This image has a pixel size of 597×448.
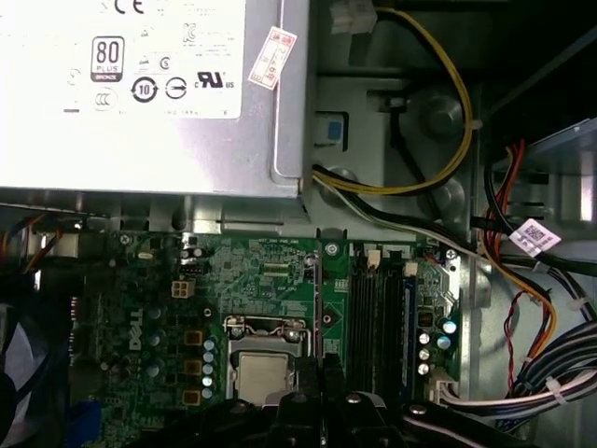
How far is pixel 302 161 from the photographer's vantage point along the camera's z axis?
9.1cm

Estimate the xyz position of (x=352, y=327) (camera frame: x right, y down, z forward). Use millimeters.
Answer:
(33, 60, 223)

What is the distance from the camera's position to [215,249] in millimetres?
235

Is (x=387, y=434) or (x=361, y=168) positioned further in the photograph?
(x=361, y=168)

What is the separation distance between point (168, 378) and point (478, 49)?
26.5cm

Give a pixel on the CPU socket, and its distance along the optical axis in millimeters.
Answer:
(260, 370), 224 millimeters

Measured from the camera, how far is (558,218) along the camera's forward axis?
22.9 centimetres

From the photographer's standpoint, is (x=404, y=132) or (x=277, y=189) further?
(x=404, y=132)

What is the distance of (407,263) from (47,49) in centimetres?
18.3

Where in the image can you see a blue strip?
(409, 318)

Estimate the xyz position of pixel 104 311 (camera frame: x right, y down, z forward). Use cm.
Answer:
(-12.4, 5.4, 23.6)

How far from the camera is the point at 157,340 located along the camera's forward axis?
0.754 feet

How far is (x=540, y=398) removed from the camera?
6.29 inches

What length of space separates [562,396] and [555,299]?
0.106 metres

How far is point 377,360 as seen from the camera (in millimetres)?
221

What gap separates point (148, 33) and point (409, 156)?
182 millimetres

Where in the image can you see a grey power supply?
(141, 83)

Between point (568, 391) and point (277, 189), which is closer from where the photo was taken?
point (277, 189)

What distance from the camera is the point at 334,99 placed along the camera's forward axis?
244mm

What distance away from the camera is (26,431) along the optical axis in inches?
6.76
